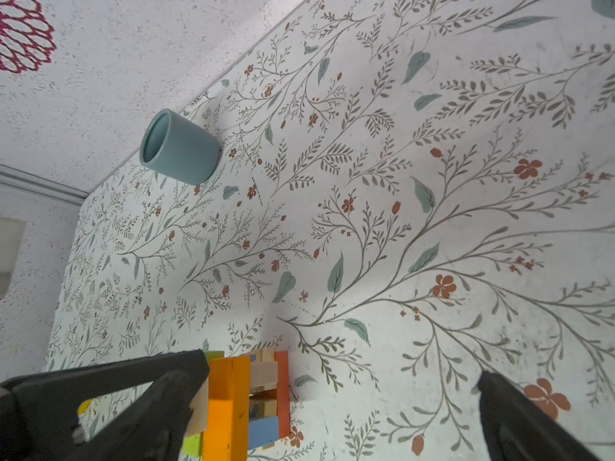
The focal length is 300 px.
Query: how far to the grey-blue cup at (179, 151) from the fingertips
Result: The distance separating the grey-blue cup at (179, 151) from the fingertips is 36.8 centimeters.
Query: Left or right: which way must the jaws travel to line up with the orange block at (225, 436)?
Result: From the hand's current position, the orange block at (225, 436) is to the left.
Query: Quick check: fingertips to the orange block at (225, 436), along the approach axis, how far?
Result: Along where the gripper points, the separation between its tips and the orange block at (225, 436) is 4.9 centimeters.
